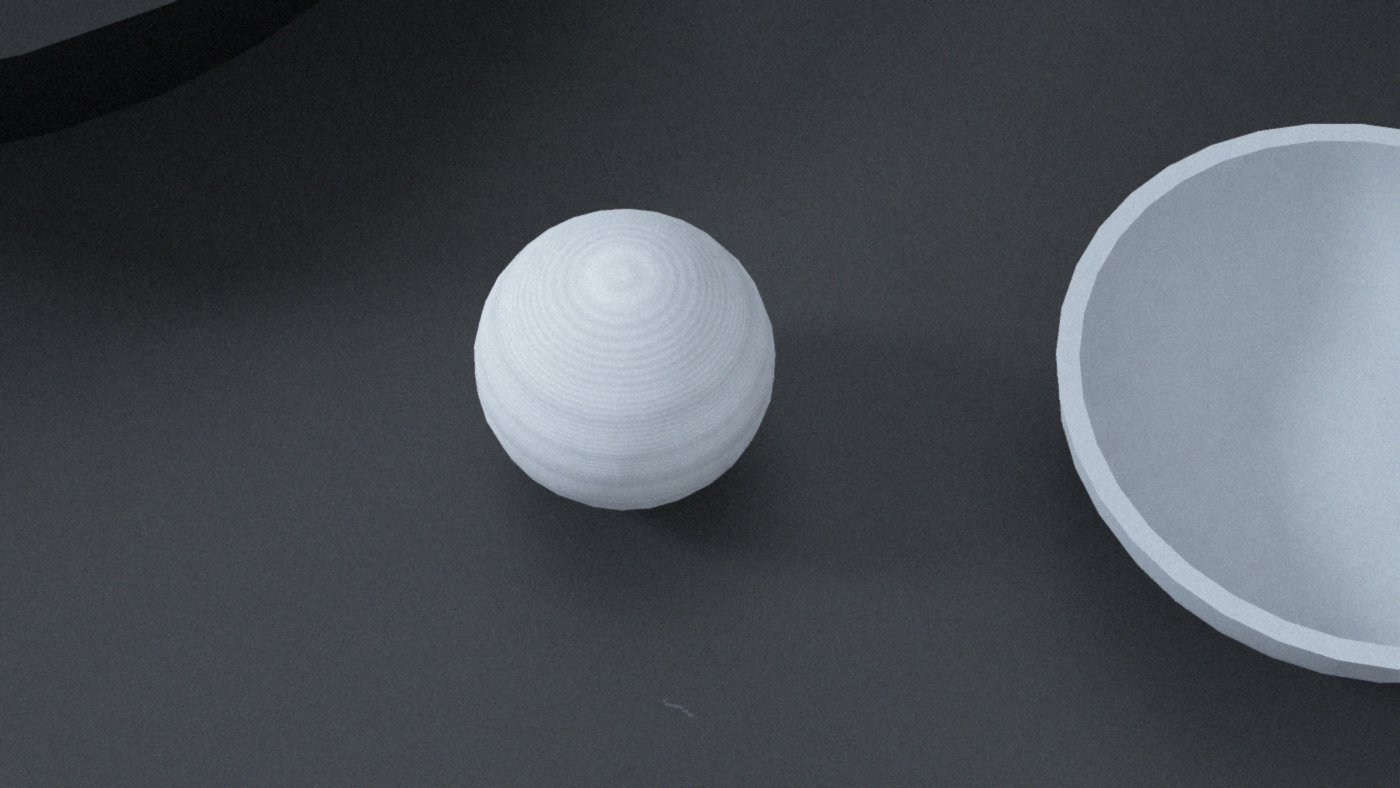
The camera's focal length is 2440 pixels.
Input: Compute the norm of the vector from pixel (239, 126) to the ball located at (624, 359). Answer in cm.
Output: 9.6
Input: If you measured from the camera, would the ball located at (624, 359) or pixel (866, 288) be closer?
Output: ball located at (624, 359)
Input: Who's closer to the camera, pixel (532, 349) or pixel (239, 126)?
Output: pixel (532, 349)
